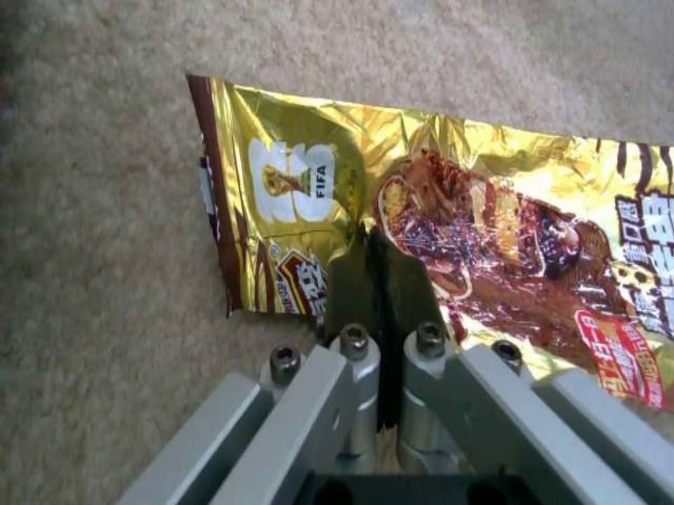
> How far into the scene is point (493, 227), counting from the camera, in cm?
Depth: 15.3 cm.
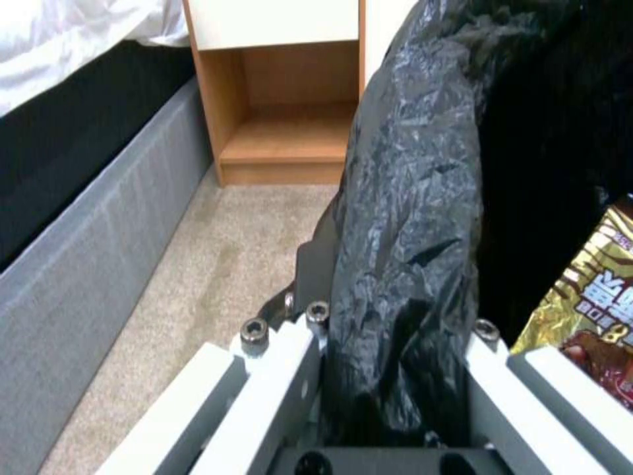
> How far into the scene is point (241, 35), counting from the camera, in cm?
Depth: 71.2 cm.
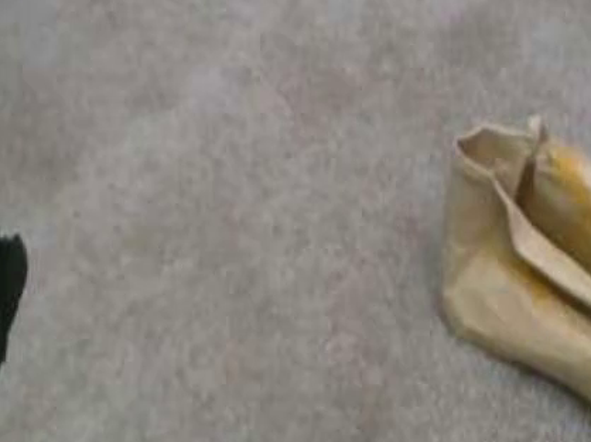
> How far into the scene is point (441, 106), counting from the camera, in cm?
Depth: 49.0 cm.
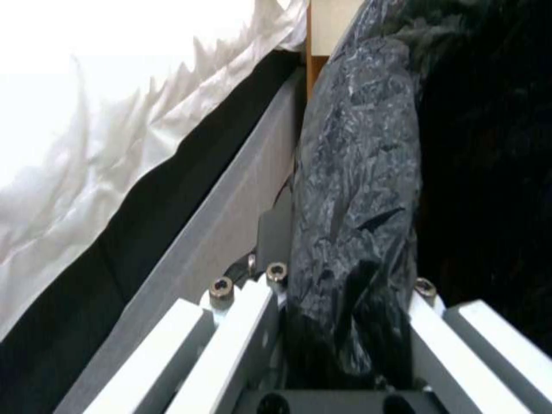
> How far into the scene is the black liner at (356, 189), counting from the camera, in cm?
Depth: 8.6 cm.
